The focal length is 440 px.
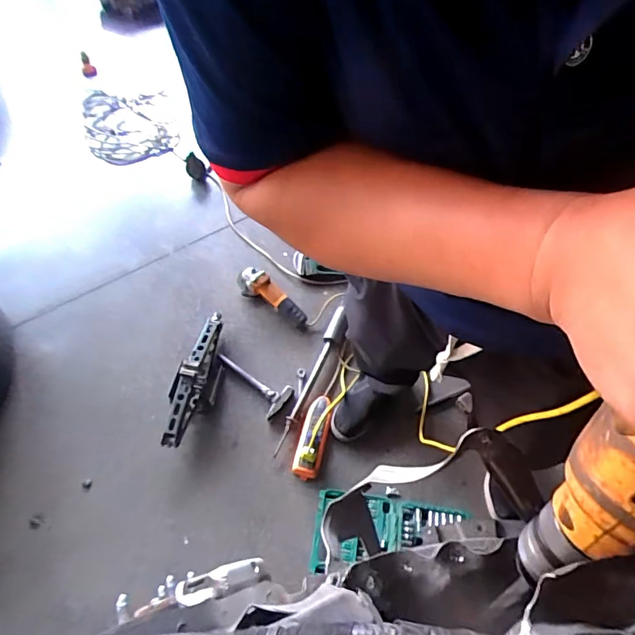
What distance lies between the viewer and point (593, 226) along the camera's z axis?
0.173 meters

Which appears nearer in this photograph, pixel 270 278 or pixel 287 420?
pixel 287 420

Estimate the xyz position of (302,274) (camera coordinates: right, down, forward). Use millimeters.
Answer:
(-51, -147, 1531)

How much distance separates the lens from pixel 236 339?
1.368 meters

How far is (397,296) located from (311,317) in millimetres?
924

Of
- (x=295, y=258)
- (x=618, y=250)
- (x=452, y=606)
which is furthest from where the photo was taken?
(x=295, y=258)

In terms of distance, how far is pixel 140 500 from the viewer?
1313mm

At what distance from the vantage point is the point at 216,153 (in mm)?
292

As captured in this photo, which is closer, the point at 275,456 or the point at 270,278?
the point at 275,456

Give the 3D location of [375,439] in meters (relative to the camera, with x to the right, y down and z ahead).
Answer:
(0.158, 0.331, 1.202)

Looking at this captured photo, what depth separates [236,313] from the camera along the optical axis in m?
1.425

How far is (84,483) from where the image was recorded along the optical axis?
1.173 m

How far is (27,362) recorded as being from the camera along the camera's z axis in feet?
4.147

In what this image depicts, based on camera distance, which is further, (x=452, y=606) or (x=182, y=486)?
(x=182, y=486)

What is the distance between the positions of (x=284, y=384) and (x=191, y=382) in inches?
10.42

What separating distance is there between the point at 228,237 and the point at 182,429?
726 mm

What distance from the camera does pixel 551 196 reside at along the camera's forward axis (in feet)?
0.660

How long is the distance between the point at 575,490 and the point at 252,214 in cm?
26.0

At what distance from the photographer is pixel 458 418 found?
1262mm

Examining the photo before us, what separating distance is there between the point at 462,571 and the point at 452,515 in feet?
2.902

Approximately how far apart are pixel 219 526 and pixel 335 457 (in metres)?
0.342

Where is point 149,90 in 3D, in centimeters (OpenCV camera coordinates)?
(-80.3, -108.3, 211.2)

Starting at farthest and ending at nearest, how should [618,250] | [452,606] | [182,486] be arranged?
1. [182,486]
2. [452,606]
3. [618,250]
